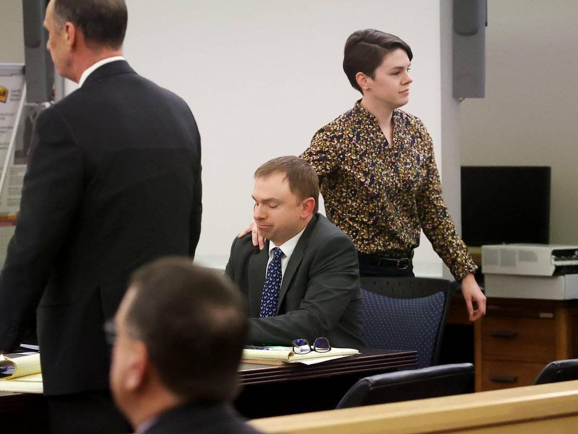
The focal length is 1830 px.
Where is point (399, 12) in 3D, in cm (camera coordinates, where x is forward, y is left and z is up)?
(919, -55, 103)

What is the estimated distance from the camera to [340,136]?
21.8 feet

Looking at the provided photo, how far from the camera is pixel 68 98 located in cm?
383

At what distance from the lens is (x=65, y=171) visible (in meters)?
3.67

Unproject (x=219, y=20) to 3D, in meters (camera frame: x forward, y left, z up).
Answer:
(10.18, 0.39, 1.09)

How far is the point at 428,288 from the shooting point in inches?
226

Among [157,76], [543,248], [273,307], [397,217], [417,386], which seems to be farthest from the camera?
[157,76]

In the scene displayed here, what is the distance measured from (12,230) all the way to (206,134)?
5.38ft

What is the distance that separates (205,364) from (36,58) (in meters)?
9.12

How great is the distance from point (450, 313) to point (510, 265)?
50 centimetres

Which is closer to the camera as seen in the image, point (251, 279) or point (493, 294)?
point (251, 279)

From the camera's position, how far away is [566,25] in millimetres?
11590

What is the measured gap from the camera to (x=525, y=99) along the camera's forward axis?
1186 centimetres

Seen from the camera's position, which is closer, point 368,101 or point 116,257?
point 116,257

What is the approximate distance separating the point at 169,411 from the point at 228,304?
0.11 meters

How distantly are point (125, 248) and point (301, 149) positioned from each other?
598 cm

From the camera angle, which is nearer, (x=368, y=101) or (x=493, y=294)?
(x=368, y=101)

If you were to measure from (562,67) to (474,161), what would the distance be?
1.00 metres

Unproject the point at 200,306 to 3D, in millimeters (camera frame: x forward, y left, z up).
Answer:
(1628, 78, -79)

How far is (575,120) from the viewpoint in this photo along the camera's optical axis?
37.8ft

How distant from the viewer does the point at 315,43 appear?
31.7ft

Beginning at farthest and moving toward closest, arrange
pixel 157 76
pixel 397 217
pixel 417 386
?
pixel 157 76 > pixel 397 217 > pixel 417 386

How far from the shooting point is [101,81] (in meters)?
3.90
